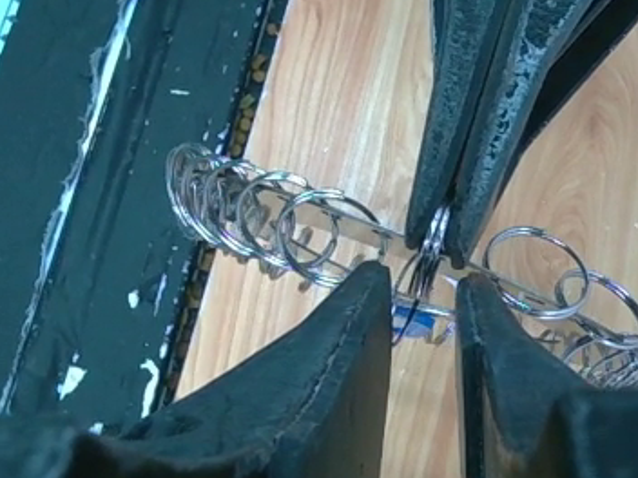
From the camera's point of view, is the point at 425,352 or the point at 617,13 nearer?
the point at 617,13

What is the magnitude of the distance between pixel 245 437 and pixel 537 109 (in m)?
0.103

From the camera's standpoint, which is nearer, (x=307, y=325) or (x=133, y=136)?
(x=307, y=325)

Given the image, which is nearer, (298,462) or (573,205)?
(298,462)

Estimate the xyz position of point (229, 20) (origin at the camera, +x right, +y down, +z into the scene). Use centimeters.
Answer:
(-4.5, -11.4, 41.2)

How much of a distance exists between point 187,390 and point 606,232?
0.216 meters

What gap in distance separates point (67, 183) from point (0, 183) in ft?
0.101

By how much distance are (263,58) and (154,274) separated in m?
0.121

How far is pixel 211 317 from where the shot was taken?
1.254 ft

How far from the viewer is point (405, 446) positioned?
1.198 ft

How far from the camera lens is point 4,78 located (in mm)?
408

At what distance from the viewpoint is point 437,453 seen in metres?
0.363

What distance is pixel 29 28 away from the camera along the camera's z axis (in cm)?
41.2

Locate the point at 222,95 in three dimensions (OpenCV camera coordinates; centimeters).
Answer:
(-4.7, -7.4, 40.5)

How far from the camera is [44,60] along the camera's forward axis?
408mm

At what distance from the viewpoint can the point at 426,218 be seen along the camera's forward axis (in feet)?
0.445

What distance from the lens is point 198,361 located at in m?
0.379

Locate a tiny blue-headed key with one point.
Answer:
[419,328]
